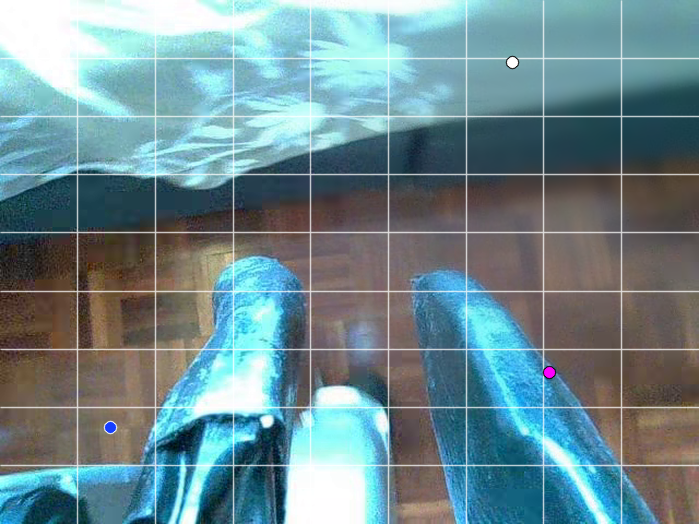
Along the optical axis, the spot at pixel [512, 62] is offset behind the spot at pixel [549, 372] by 313 mm.
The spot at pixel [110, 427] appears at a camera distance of 710 mm.
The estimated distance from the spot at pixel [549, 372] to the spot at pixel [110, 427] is 813 mm.
